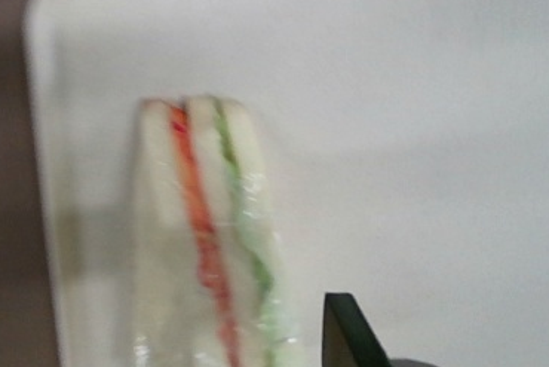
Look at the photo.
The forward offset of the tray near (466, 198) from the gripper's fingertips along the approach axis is 13.3 cm.
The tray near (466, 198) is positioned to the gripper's right.
